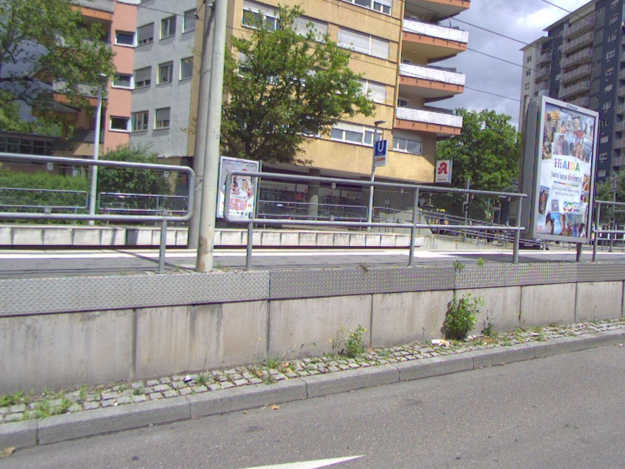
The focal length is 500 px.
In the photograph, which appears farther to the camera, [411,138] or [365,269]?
[411,138]

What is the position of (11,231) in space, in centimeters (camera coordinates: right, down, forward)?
(-662, -7, 1122)

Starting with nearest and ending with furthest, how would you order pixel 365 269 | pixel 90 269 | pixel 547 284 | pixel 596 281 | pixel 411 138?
pixel 90 269 < pixel 365 269 < pixel 547 284 < pixel 596 281 < pixel 411 138

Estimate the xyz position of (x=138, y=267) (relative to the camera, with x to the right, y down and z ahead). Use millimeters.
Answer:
(-1530, 274, 4466)

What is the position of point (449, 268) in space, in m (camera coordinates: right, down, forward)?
(1.61, 0.38, 5.85)

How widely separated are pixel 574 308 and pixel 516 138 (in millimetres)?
2514

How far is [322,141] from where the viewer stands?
30.4m

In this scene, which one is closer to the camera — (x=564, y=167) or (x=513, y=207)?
(x=513, y=207)

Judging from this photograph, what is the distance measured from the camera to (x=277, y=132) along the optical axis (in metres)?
23.8

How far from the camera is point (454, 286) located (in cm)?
592

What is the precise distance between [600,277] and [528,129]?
2.58 metres

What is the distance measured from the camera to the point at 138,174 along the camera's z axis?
23326 mm

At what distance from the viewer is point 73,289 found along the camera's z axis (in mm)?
3927

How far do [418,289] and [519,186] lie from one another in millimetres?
2265

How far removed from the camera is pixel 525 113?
263 inches

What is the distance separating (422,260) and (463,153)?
116 ft

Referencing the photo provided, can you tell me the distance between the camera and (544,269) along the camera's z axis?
22.1 feet

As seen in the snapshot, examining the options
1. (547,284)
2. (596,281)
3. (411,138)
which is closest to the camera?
(547,284)

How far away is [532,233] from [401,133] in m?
27.5

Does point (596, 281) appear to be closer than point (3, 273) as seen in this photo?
No

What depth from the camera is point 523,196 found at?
262 inches

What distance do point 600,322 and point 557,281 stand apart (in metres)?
0.88

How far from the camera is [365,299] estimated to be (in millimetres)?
5298
